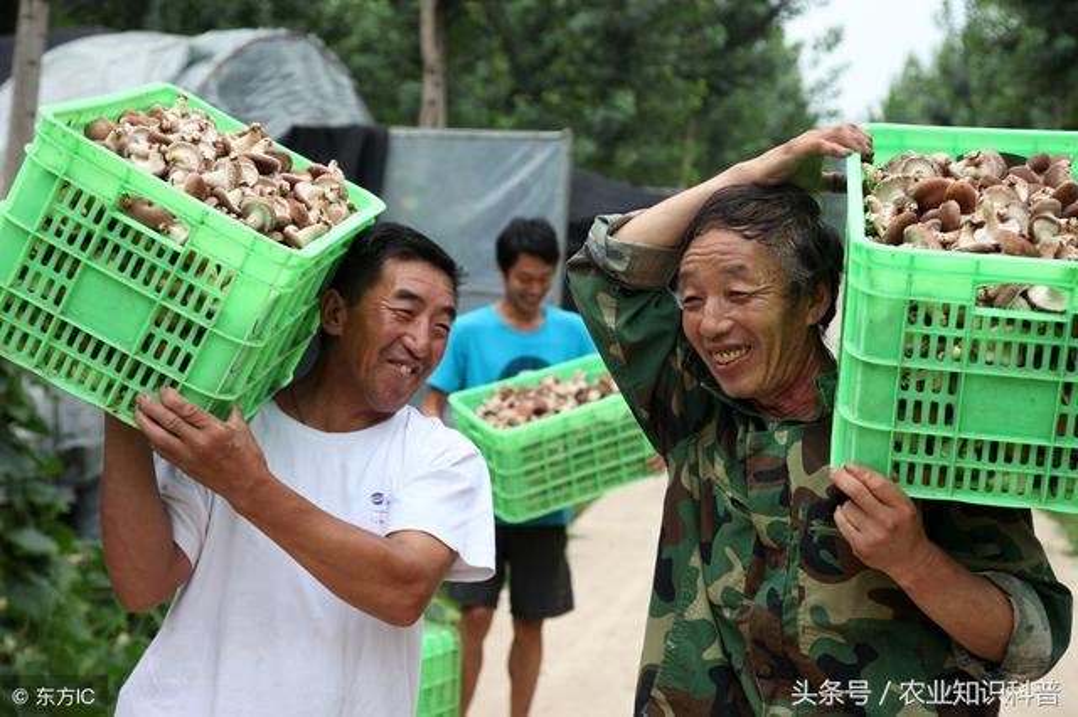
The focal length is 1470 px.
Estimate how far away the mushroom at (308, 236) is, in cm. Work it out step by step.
Edge pixels: (282, 231), (329, 229)
True size ≈ 8.4 cm
Size in the image = √((329 − 282)² + (231 − 229)²) = 47 px
Depth = focal length × true size / size in the image = 1470 × 8.4 / 47 = 262.7 cm
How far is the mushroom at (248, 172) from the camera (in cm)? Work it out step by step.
Edge pixels: (242, 154), (251, 186)
True size ≈ 6.2 cm
Size in the image = √((251 − 242)² + (186 − 154)²) = 33 px
Depth = focal length × true size / size in the image = 1470 × 6.2 / 33 = 276.2 cm
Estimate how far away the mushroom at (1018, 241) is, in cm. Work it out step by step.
Edge pixels: (997, 240), (1040, 252)
True size ≈ 7.0 cm
Size in the image = √((1040 − 997)² + (252 − 240)²) = 45 px
Depth = focal length × true size / size in the image = 1470 × 7.0 / 45 = 228.7 cm
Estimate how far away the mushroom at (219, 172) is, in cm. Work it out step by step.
Edge pixels: (206, 183), (231, 160)
True size ≈ 6.1 cm
Size in the image = √((231 − 206)² + (183 − 160)²) = 34 px
Depth = focal length × true size / size in the image = 1470 × 6.1 / 34 = 263.7 cm
